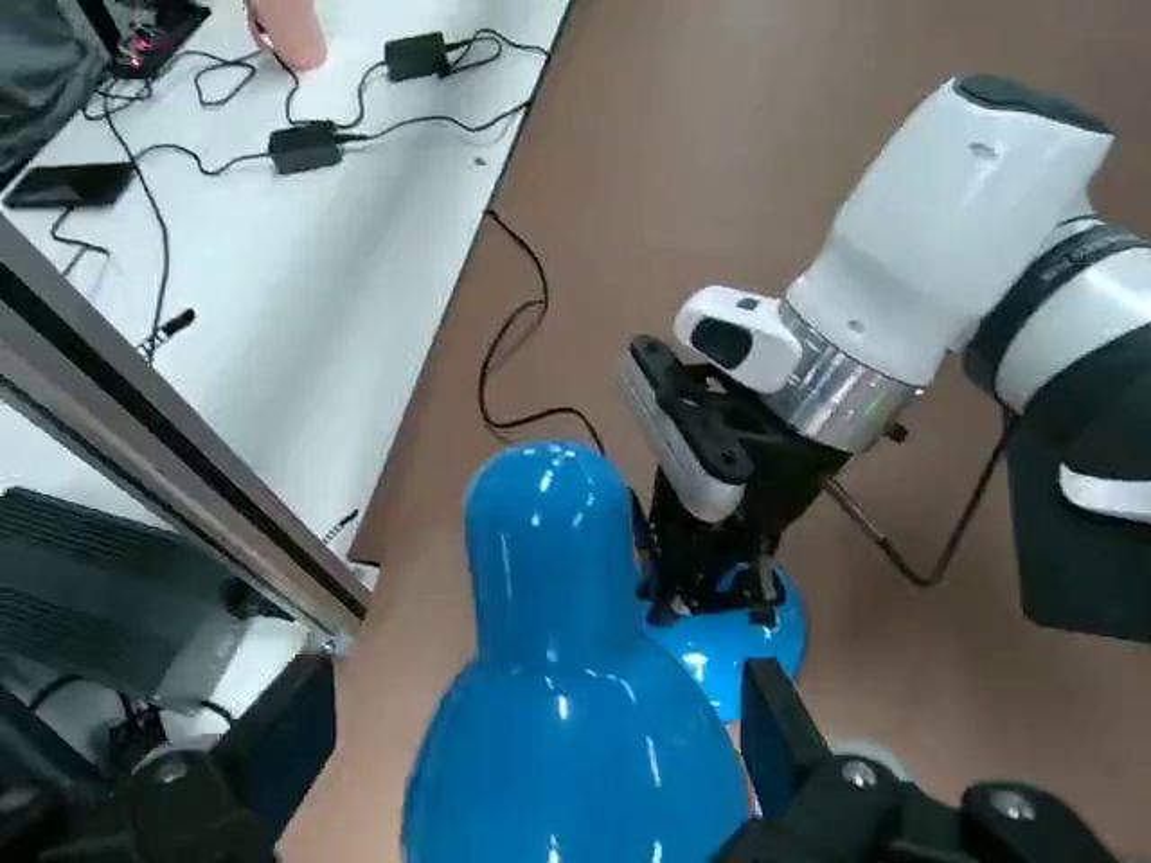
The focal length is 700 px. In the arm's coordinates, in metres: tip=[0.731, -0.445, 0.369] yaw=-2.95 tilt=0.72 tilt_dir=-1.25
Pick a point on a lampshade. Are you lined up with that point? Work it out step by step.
Lampshade: pixel (576, 736)
Going straight down, the gripper lands at: (562, 701)
Error right in the image ≈ 0.003 m
Error up in the image ≈ -0.009 m
Image right, in the arm's axes = (cos(yaw), sin(yaw)) = (cos(-2.95), sin(-2.95)) = (-0.982, -0.190)
Image up, in the arm's axes = (-sin(yaw), cos(yaw)) = (0.190, -0.982)
Move = error right × image right + error up × image up = 0.003 × (-0.982, -0.190) + (-0.009) × (0.190, -0.982) = (-0.005, 0.008) m
Goal = tip + move = (0.731, -0.445) + (-0.005, 0.008) = (0.726, -0.437) m
Distance to move = √((-0.005)² + 0.008²) = 0.009 m
Lined up (within 0.02 m)? 0.009 < 0.02, so yes
